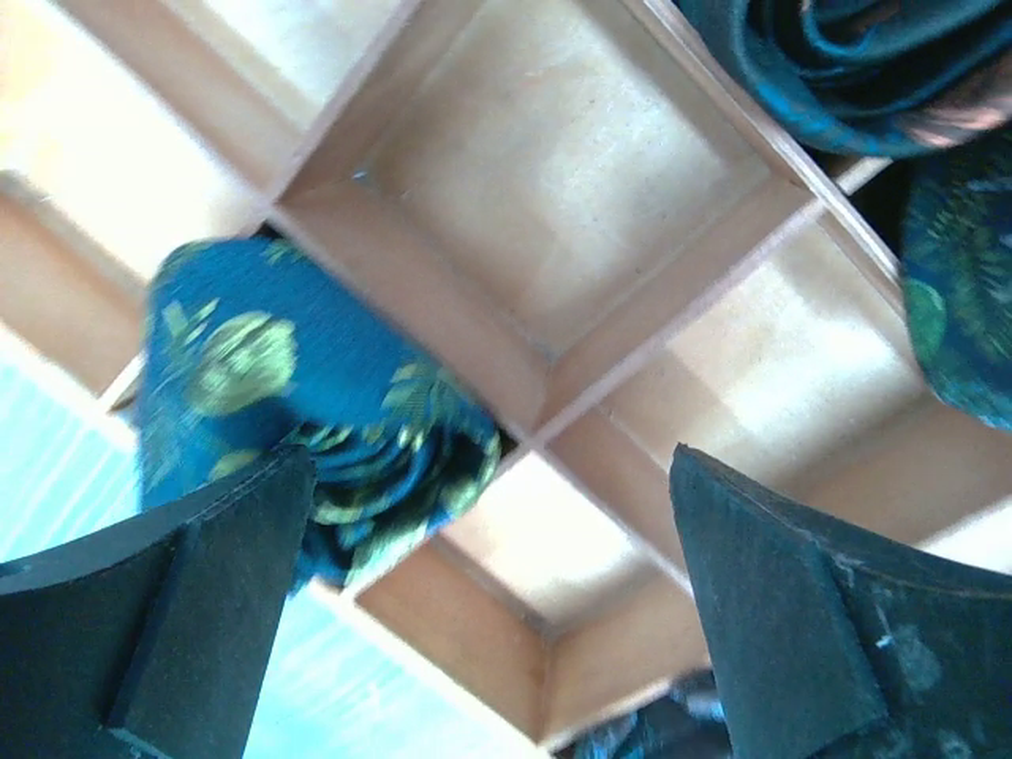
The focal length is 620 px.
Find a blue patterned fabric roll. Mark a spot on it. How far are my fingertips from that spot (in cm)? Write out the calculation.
Where the fingertips would meet: pixel (488, 461), depth ≈ 14.9 cm
Blue patterned fabric roll: pixel (302, 411), depth ≈ 12.5 cm
Ahead = object depth - fingertip depth = 12.5 - 14.9 = -2.4 cm
Right of the fingertips ≈ -3.7 cm
Down from the fingertips ≈ -1.3 cm
Straight-line distance = √(ahead² + right² + down²) = √((-2.4)² + (-3.7)² + (-1.3)²) = 4.6 cm
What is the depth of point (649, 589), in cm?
21.5
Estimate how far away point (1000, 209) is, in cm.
10.8
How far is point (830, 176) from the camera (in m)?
0.118
